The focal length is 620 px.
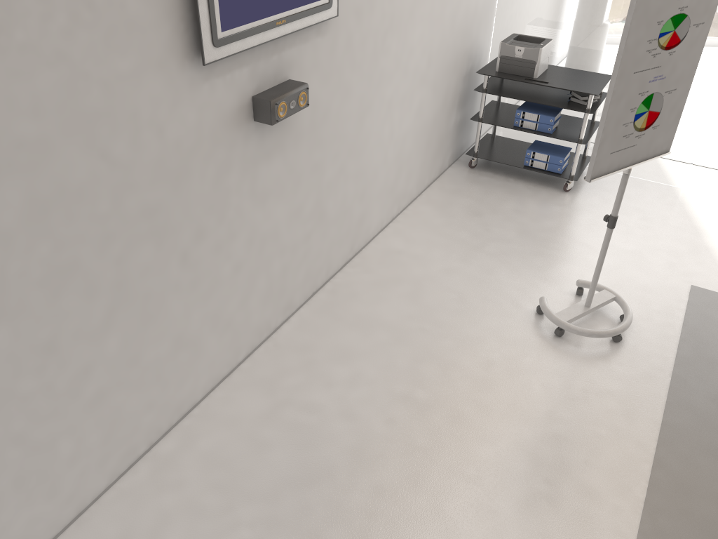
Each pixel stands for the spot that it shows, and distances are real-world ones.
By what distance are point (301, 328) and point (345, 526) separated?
52.3 inches

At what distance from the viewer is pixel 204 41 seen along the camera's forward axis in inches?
94.4

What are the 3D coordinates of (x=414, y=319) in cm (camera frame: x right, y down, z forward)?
(34, 31, 379)

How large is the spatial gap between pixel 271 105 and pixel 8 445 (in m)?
1.72

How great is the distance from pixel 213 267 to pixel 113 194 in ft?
2.47

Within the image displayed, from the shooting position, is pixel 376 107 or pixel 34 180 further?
pixel 376 107

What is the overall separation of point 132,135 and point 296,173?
1191 mm

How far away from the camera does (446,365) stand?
3472mm

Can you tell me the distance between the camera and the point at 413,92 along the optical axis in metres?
4.41

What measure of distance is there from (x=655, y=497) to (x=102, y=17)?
116 inches

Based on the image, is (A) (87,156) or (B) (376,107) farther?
(B) (376,107)

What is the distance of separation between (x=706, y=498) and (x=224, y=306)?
2.42 metres

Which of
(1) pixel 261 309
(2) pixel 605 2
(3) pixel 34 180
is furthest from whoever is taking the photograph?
(2) pixel 605 2

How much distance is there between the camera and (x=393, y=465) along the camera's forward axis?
291 cm

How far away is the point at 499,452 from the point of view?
9.79 feet

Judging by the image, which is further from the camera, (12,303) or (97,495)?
(97,495)

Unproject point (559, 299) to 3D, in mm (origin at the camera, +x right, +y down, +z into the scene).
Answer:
(1288, 192, 4000)

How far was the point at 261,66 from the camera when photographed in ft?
9.28

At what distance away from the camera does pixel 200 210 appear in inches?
109

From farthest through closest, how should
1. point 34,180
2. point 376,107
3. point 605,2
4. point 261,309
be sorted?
point 605,2 → point 376,107 → point 261,309 → point 34,180

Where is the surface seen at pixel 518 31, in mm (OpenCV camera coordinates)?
(1380, -2059, 5378)

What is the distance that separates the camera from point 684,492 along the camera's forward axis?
111 inches

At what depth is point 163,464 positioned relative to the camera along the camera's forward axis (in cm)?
288
